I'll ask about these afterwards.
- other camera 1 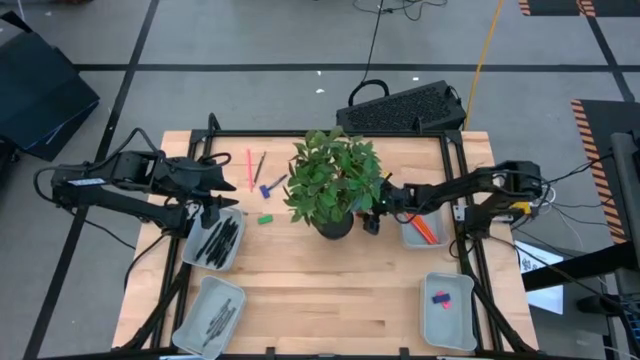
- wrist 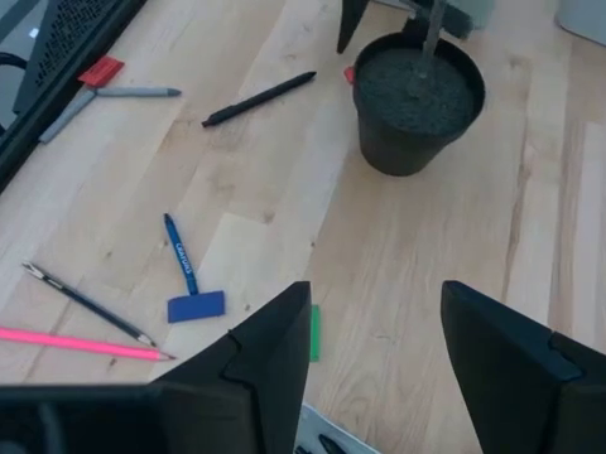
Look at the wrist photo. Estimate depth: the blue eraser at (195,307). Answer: That's 370mm.
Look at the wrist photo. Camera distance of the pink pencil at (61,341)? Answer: It's roughly 360mm from the lens.
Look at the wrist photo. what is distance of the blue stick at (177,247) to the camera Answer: 391mm or so.
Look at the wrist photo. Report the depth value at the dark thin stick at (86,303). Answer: I'd estimate 372mm.
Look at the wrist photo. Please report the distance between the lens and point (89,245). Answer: Estimated at 399mm.
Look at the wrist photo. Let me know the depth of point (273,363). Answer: Point (273,363) sits about 68mm away.
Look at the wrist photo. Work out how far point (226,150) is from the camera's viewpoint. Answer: Maybe 442mm.
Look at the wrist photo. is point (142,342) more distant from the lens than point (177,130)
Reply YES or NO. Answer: NO
